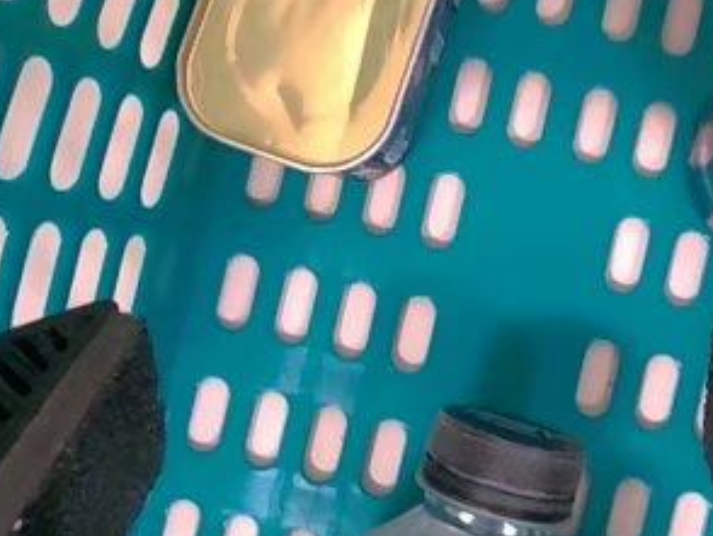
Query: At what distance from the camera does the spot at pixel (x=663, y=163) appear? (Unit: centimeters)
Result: Looks like 27.0 cm.
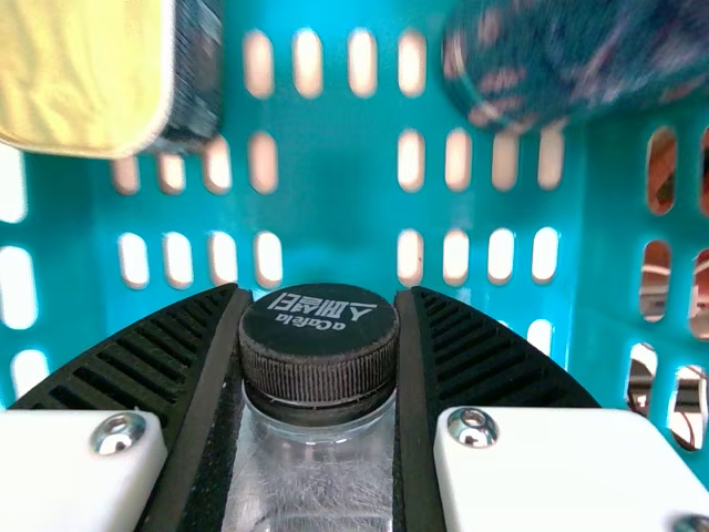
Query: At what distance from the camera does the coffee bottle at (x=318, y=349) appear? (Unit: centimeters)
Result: Looks like 9.7 cm.
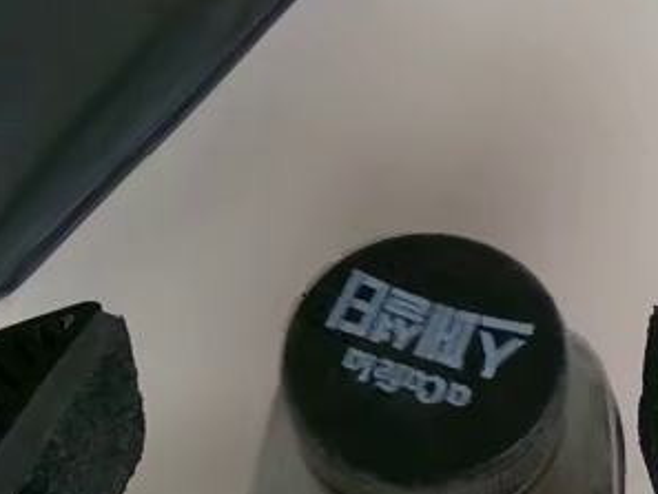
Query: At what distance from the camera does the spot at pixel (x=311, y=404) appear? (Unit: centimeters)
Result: Looks like 11.6 cm.
